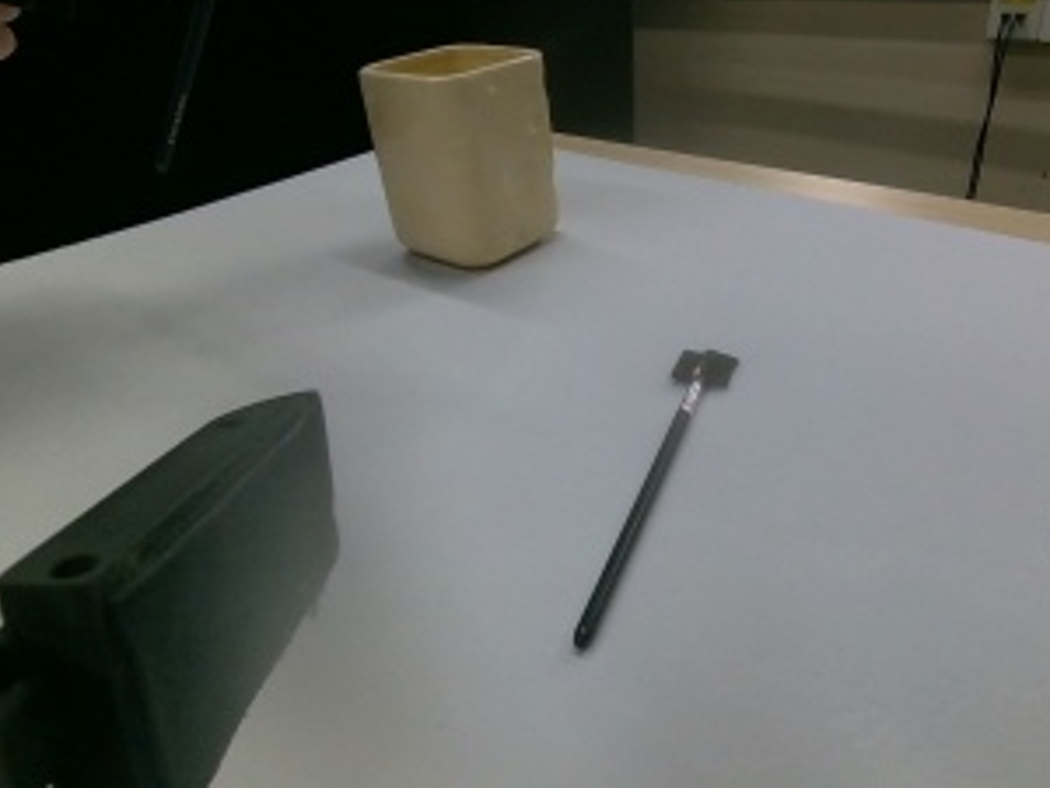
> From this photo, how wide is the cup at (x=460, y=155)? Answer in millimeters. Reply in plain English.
The cup at (x=460, y=155) is roughly 100 mm across.
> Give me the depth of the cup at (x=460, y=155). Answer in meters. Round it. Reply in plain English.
Measured from the camera, the cup at (x=460, y=155) is 0.40 m away.
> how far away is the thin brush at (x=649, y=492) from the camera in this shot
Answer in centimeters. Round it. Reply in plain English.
The thin brush at (x=649, y=492) lies at roughly 27 cm from the camera.
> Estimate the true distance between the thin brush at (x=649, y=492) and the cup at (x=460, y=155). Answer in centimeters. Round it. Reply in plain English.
From the thin brush at (x=649, y=492) to the cup at (x=460, y=155) it is 23 cm.
